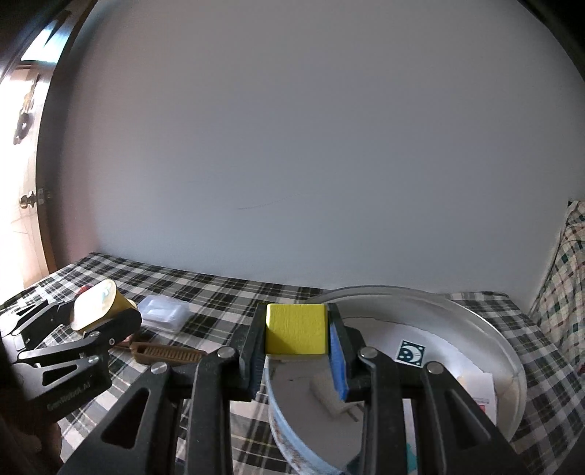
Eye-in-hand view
Is the distance from the camera to the surface at [165, 316] smaller than the distance from the camera to the surface at [296, 209]? Yes or no?
yes
Check whether the surface at [269, 174] lies at a greater depth than the surface at [191, 254]. Yes or no?
no
Checking: how far is the surface at [172, 129] from my camera right now? Answer in m.
That's 0.360 meters.
